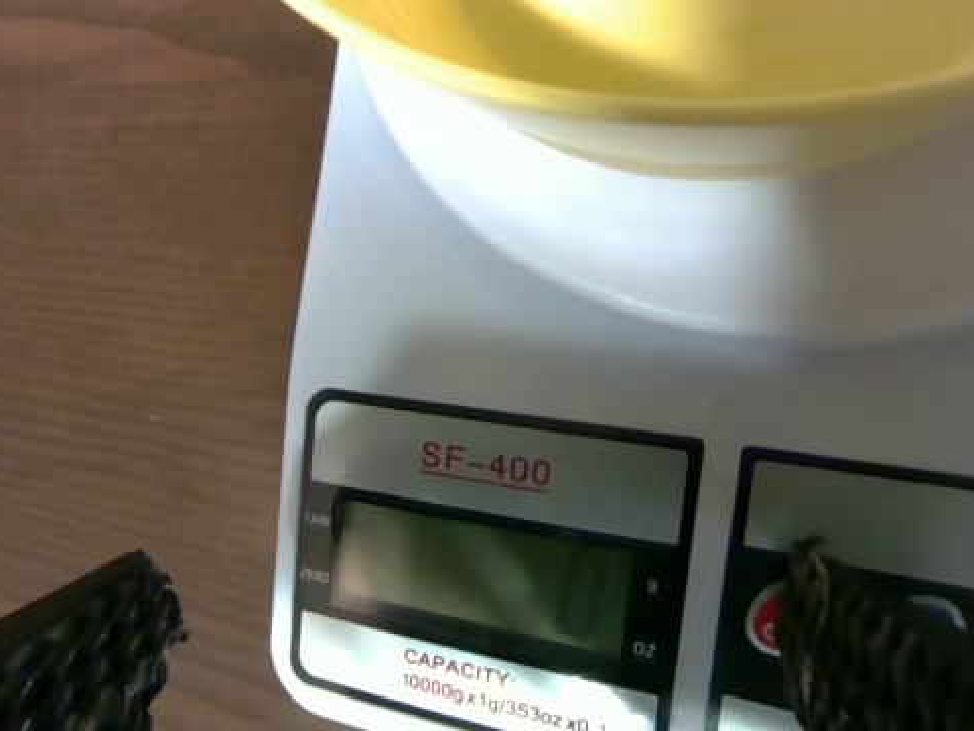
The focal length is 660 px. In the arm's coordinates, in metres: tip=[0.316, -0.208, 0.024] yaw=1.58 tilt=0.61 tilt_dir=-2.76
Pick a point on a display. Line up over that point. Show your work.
Display: at (475, 565)
Going straight down, the gripper lands at: (499, 578)
Gap right in the image ≈ -0.004 m
Gap up in the image ≈ 0.002 m
Image right, in the arm's axes = (cos(yaw), sin(yaw)) = (cos(1.58), sin(1.58)) = (-0.009, 1.000)
Image up, in the arm's axes = (-sin(yaw), cos(yaw)) = (-1.000, -0.009)
Move = gap right * image right + gap up * image up = -0.004 * (-0.009, 1.000) + 0.002 * (-1.000, -0.009) = (-0.002, -0.004) m
Goal = tip + move = (0.316, -0.208) + (-0.002, -0.004) = (0.314, -0.212) m
Length of the move = sqrt((-0.002)^2 + (-0.004)^2) = 0.004 m
Already lined up (within 0.02 m)? 0.004 < 0.02, so yes
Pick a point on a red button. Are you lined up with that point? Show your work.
Red button: at (763, 622)
Going straight down, the gripper lands at: (499, 578)
Gap right in the image ≈ 0.041 m
Gap up in the image ≈ -0.004 m
Image right, in the arm's axes = (cos(yaw), sin(yaw)) = (cos(1.58), sin(1.58)) = (-0.009, 1.000)
Image up, in the arm's axes = (-sin(yaw), cos(yaw)) = (-1.000, -0.009)
Move = gap right * image right + gap up * image up = 0.041 * (-0.009, 1.000) + (-0.004) * (-1.000, -0.009) = (0.004, 0.041) m
Goal = tip + move = (0.316, -0.208) + (0.004, 0.041) = (0.320, -0.167) m
Length of the move = sqrt(0.004^2 + 0.041^2) = 0.041 m
Lined up (within 0.02 m)? 0.041 >= 0.02, so no
